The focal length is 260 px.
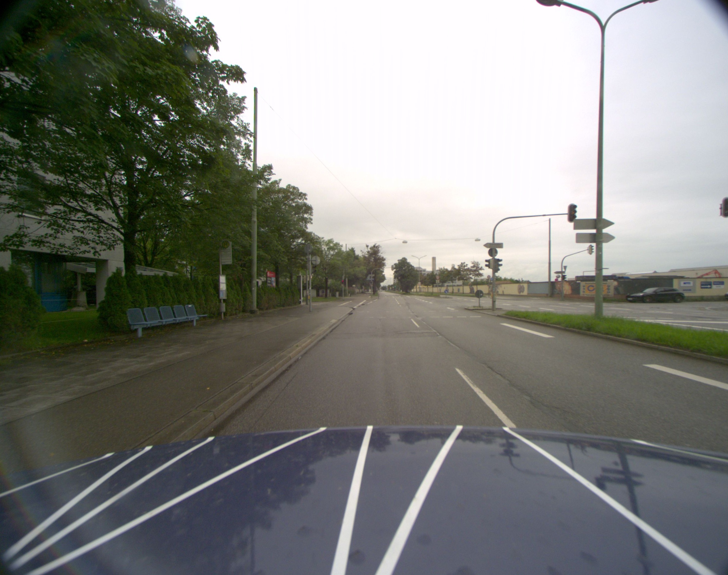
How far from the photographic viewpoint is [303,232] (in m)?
19.3

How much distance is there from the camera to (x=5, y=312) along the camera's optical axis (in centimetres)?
505

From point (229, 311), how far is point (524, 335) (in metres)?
12.1

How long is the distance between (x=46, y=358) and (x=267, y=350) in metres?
4.30

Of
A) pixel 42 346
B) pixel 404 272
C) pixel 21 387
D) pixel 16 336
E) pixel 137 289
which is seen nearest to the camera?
pixel 21 387

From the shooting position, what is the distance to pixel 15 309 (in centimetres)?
517

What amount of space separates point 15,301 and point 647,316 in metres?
23.0

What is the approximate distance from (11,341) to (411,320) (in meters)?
12.2

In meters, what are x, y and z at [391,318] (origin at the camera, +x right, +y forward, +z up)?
(1.52, 14.31, -1.71)

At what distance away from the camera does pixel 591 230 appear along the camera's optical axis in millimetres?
8391

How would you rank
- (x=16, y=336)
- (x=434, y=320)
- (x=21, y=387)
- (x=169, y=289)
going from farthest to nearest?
(x=434, y=320) → (x=169, y=289) → (x=16, y=336) → (x=21, y=387)

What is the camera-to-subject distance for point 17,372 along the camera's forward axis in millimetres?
4851

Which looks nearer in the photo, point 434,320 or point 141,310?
point 141,310

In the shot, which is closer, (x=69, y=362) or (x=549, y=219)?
(x=69, y=362)

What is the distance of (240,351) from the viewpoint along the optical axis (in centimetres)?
690

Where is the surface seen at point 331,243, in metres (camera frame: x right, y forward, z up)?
(-5.06, 41.49, 6.86)

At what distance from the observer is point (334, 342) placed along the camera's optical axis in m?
8.57

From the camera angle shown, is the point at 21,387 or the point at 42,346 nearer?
the point at 21,387

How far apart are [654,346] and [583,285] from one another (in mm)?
33119

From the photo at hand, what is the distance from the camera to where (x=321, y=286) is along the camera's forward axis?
5556 cm

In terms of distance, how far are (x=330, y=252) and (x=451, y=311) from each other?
29.3 meters

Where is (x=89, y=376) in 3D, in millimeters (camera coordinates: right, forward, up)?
(-4916, 4840, -1591)

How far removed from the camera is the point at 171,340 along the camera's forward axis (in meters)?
7.93
